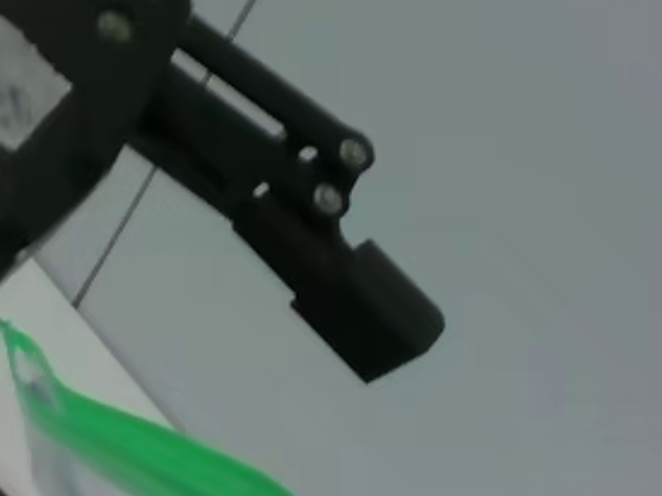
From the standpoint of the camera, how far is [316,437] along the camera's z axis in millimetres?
573

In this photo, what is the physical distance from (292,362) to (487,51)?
147mm

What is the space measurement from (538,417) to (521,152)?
0.092 metres

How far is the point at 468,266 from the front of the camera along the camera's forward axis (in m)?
0.529

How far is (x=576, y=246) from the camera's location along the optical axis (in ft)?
1.650

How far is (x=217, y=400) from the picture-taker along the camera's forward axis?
60.3cm

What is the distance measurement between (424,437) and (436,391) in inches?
0.71

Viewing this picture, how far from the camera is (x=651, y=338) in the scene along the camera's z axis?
488mm

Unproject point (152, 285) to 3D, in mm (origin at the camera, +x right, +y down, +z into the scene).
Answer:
(-76, 16, 621)

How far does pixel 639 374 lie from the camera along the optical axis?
1.614 feet

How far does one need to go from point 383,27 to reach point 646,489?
0.189 meters

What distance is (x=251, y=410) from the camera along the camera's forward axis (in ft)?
1.945

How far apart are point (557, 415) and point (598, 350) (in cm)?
2.8

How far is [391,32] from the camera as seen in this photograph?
0.545m

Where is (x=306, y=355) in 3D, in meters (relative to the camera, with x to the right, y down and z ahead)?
(-0.009, 0.042, 0.574)

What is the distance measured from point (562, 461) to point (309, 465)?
0.359 ft

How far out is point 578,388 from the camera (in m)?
0.505

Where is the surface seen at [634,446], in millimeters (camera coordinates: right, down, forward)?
(99, 65, 495)
